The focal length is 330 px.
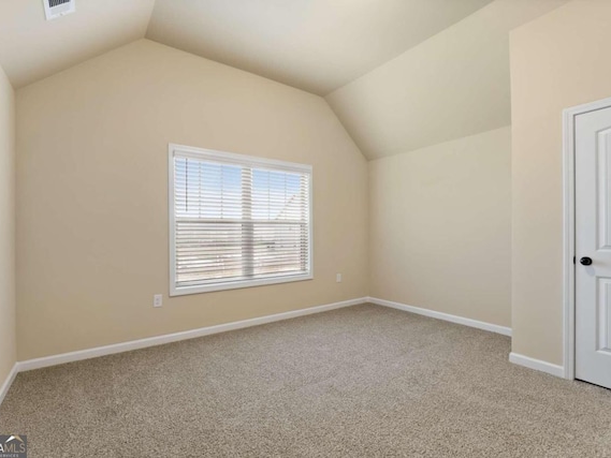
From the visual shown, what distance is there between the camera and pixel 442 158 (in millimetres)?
4240

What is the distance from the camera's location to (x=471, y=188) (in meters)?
3.95

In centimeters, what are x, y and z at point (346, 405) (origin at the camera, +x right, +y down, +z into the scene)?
(27, 116, 215)

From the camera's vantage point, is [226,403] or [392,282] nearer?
[226,403]

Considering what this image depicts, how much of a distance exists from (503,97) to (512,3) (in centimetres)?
94

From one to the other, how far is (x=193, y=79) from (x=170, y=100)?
374mm

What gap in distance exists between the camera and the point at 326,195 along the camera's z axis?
471cm

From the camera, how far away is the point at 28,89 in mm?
2735

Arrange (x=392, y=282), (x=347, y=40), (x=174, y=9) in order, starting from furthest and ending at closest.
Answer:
(x=392, y=282)
(x=347, y=40)
(x=174, y=9)

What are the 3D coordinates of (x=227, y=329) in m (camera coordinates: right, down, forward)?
(-0.90, 1.16, 3.74)

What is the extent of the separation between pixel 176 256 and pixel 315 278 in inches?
75.2

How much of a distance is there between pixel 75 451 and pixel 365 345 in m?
2.39

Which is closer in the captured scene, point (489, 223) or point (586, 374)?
point (586, 374)

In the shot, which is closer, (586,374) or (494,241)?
(586,374)

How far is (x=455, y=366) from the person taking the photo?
2.76m

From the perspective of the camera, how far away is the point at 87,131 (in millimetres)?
2971

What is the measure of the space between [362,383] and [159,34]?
3.65 m

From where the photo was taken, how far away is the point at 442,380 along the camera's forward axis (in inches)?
98.7

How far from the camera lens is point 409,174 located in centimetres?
464

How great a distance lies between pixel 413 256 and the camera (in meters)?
4.59

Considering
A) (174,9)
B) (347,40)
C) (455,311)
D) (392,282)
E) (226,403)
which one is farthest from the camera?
(392,282)

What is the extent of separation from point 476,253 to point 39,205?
14.7 feet

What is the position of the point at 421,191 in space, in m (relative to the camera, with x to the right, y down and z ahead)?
(1.59, -0.51, 4.50)
